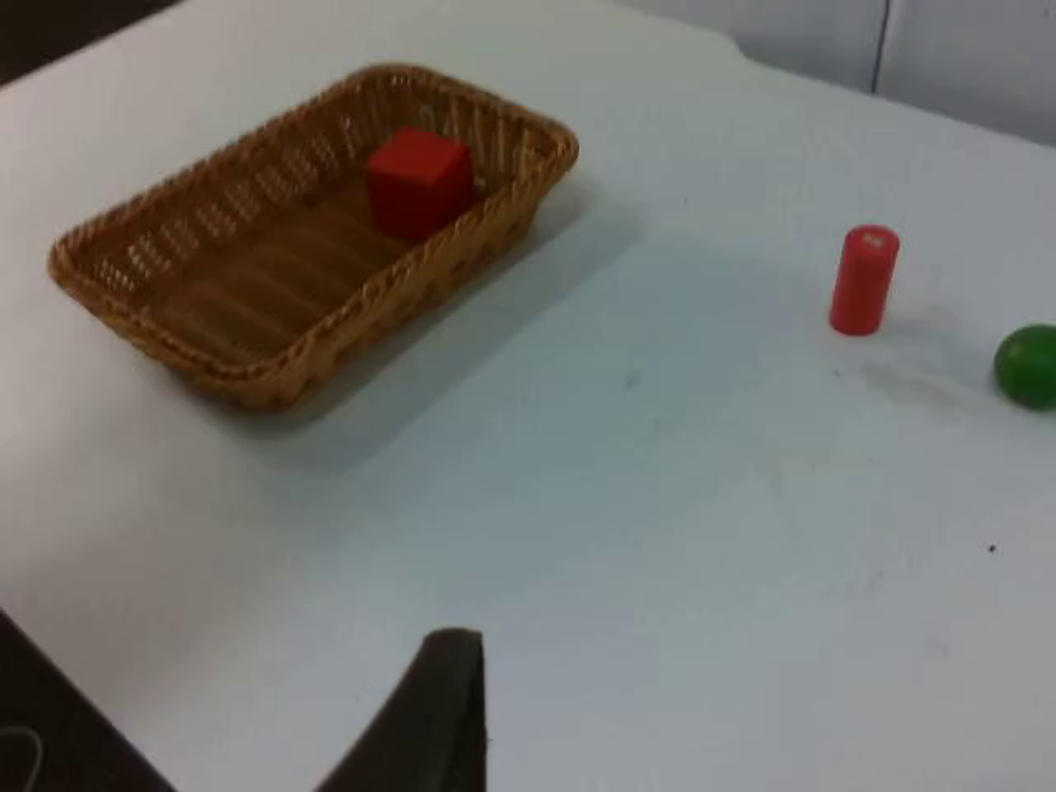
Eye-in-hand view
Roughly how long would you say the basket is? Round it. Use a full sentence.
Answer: The longest visible dimension of the basket is 29 cm.
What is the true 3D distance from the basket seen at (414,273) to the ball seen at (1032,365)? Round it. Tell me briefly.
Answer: Straight-line distance, the basket to the ball: 33 cm.
